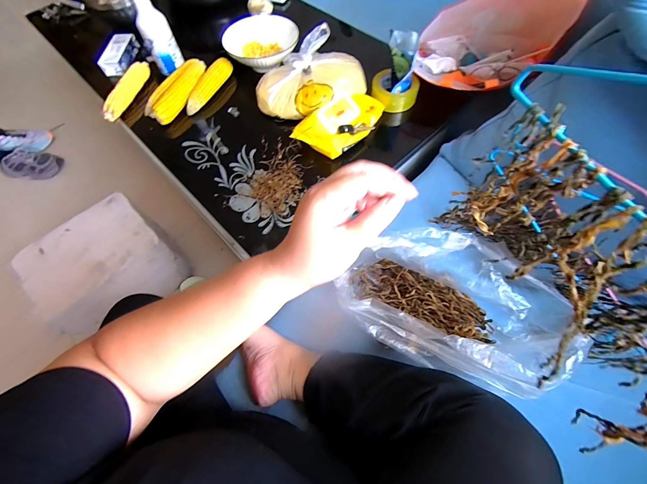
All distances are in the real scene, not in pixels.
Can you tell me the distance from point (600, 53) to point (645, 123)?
0.134 meters

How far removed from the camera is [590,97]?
0.510 metres

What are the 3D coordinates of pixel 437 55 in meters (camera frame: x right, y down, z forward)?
(0.310, -0.506, 0.798)

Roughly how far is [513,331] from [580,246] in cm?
28.8

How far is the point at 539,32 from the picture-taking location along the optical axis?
64.6 centimetres

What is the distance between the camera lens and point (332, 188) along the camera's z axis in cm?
21.5

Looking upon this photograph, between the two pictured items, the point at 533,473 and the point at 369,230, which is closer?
the point at 369,230

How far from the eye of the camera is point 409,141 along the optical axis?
820mm

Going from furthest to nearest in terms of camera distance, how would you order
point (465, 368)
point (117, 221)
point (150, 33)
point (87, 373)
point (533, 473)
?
point (117, 221) → point (150, 33) → point (465, 368) → point (533, 473) → point (87, 373)

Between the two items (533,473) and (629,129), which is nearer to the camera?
(533,473)

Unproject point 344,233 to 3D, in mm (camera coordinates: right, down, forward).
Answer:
(15, -6, 219)

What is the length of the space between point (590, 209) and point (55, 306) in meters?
1.088

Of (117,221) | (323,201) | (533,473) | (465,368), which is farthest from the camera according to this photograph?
(117,221)

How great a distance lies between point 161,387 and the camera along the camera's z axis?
0.273 metres

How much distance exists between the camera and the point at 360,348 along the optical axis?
0.521 m

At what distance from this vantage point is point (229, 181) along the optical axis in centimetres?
63.7

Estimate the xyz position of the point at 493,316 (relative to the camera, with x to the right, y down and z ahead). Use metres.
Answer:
(0.290, 0.127, 0.501)

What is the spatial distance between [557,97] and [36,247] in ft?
4.313

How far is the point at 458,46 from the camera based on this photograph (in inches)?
31.03

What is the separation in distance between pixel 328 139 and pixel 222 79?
0.366 meters

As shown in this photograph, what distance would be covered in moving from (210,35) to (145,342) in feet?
3.957

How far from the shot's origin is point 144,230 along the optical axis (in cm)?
84.8

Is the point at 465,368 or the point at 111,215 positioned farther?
the point at 111,215
